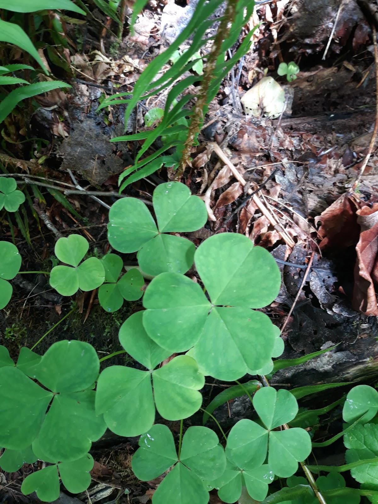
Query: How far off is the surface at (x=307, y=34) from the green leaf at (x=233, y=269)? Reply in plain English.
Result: It's about 17.3 centimeters.
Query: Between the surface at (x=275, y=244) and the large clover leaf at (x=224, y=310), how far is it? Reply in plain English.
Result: About 5.6 centimeters apart.
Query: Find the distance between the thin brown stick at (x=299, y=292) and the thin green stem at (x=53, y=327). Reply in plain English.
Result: 11.6 centimeters
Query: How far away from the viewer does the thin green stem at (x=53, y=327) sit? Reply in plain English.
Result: It's roughly 16.8 centimeters from the lens.
